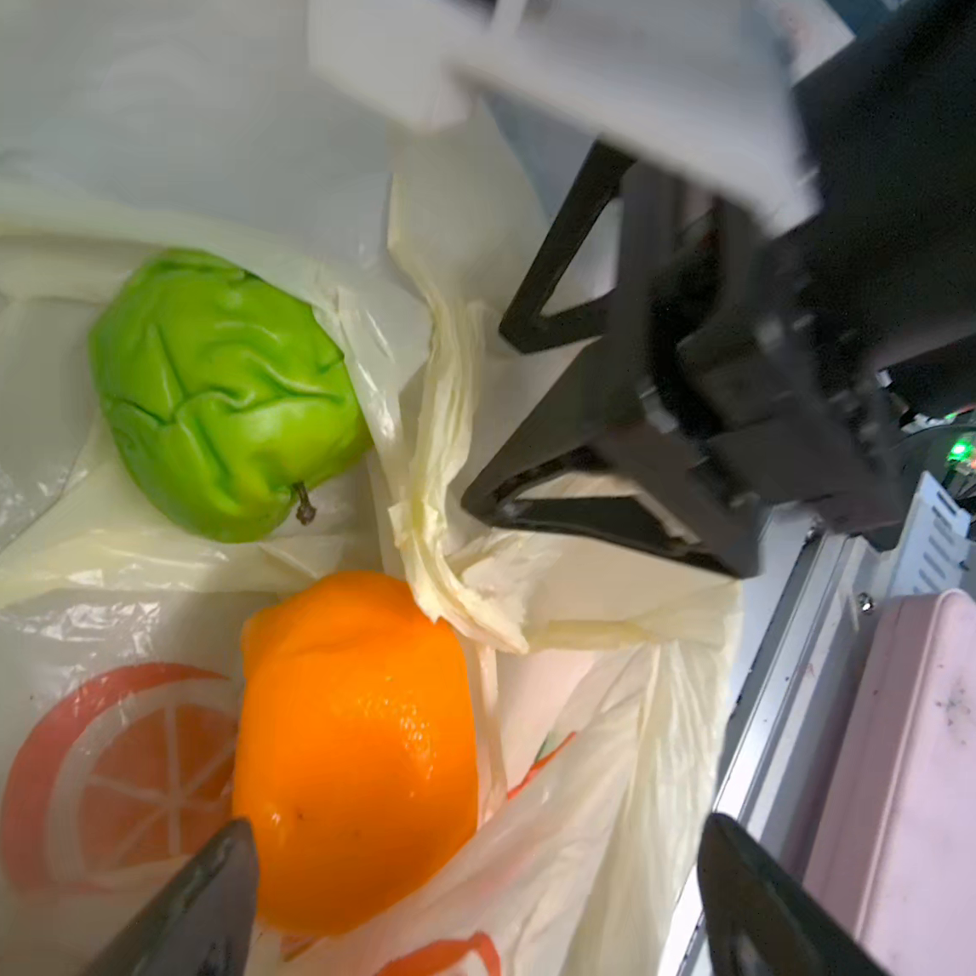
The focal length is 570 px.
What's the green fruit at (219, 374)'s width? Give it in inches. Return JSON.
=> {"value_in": 2.4}
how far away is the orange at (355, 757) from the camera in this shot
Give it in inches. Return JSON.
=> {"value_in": 4.7}
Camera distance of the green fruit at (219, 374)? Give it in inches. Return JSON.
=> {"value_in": 5.5}
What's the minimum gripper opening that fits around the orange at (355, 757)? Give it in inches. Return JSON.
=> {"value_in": 2.0}
